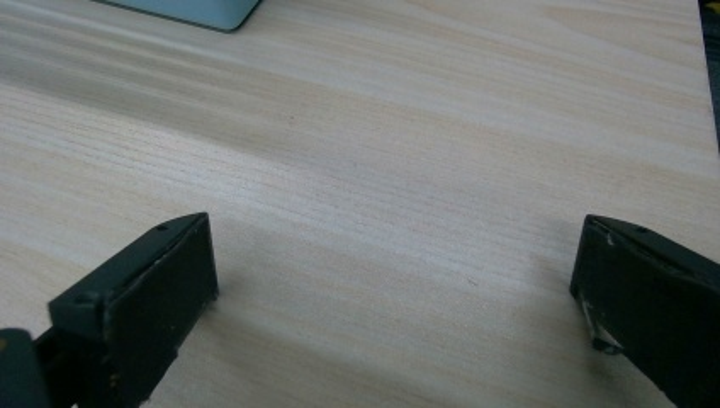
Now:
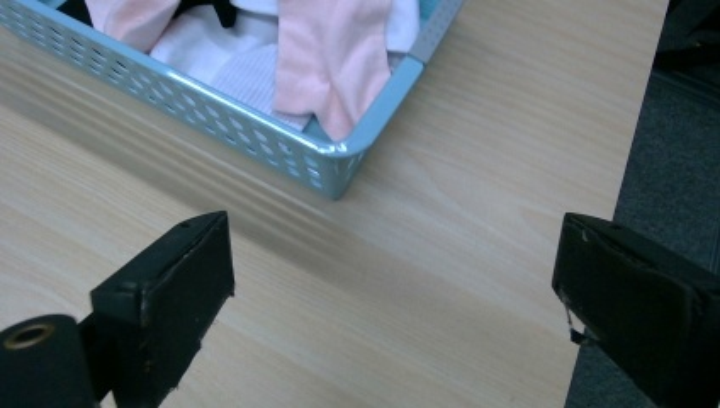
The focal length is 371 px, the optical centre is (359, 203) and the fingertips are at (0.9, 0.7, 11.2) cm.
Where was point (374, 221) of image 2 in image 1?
[303, 52]
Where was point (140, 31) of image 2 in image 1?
out of view
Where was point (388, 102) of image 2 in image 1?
out of view
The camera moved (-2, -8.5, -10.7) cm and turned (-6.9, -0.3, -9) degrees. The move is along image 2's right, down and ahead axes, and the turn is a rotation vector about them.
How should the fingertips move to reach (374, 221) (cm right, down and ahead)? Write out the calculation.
In image 1: (303, 52)
Lens distortion: small
With the camera's turn undone = (303, 52) rotated by (6.9, 0.3, 9) degrees = (331, -10)
Parallax in y = -10 - 221 = -231 px
Pixels from centre = -10 - 203 = -213 px
Depth = (focal length * move down - pixels from centre * move ahead) / parallax = (371 * (-8.5) - (-213) * (-10.7)) / (-231) = (-3153.5 - 2279.1) / (-231) = -5432.6 / (-231) = 23.5 cm
Right of the camera = (x - centre x) * depth / focal length = (374 - 359) * 23.5 / 371 = 1.0 cm
Down from the camera = (y - centre y) * depth / focal length = (221 - 203) * 23.5 / 371 = 1.1 cm
Offset = (right, down, depth) - fingertips = (1.0, 1.1, 23.5) - (0.9, 0.7, 11.2) = (0.1, 0.4, 12.3) cm
Between the fingers? no
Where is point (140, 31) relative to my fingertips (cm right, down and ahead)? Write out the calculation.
In image 1: out of view, so can't triangulate
Depth ~ 23.5 cm
Right of the camera ~ -14.1 cm
Down from the camera ~ -11.0 cm
Offset = (right, down, depth) - fingertips = (-14.1, -11.0, 23.5) - (0.9, 0.7, 11.2) = (-15.0, -11.7, 12.3) cm
Between the fingers? no
